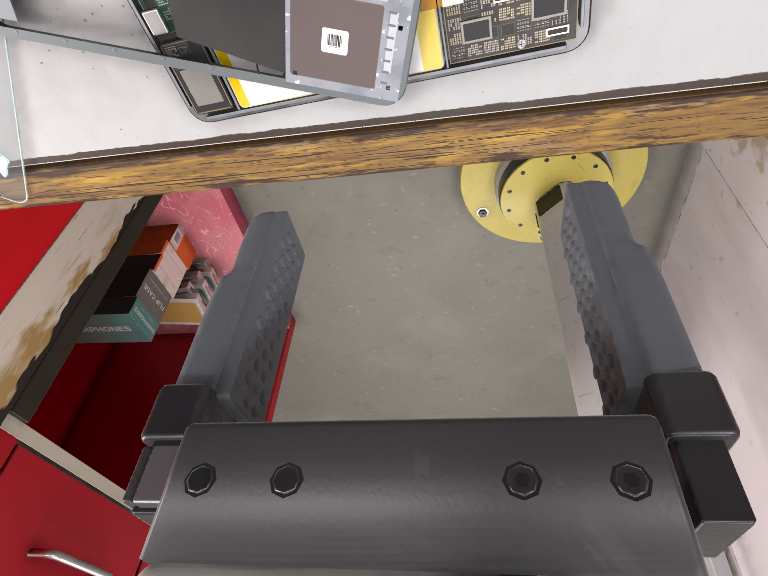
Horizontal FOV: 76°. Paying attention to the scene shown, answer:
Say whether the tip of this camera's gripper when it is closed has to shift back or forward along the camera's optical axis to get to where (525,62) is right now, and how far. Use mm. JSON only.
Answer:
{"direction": "forward", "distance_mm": 61}

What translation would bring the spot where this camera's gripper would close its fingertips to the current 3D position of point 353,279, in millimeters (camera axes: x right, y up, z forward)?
(-93, 6, 1204)

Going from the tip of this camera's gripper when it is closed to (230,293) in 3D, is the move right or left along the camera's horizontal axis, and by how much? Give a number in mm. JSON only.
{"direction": "left", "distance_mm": 44}

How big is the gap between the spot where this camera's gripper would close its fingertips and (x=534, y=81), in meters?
0.105

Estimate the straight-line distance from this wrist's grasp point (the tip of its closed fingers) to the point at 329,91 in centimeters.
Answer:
8.9

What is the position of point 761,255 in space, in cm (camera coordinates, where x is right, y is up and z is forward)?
(57.9, 5.0, 75.7)

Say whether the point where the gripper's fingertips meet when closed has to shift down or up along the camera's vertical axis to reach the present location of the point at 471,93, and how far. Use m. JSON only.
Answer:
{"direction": "up", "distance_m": 0.062}

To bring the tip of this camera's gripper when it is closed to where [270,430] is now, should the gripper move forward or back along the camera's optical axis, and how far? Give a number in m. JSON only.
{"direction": "back", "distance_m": 0.055}

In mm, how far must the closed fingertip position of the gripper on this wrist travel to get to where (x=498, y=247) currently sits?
1116

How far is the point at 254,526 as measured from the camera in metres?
0.065

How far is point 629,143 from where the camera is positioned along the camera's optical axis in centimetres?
21.0

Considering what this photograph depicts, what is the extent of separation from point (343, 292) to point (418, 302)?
21.2 centimetres

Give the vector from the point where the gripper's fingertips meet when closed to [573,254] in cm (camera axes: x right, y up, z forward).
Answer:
(3.3, -1.0, -1.5)

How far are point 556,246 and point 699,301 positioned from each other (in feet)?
1.177

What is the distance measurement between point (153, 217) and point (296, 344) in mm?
613

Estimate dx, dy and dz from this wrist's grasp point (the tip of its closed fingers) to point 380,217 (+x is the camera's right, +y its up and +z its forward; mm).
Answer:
(-19, 149, 1035)

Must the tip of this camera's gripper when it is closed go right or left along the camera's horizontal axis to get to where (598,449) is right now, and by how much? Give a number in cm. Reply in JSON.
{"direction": "right", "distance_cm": 1.7}

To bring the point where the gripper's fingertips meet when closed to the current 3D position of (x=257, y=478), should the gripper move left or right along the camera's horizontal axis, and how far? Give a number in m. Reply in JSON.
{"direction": "left", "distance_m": 0.028}

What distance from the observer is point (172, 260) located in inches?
44.24

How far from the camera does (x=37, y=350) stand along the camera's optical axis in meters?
0.595
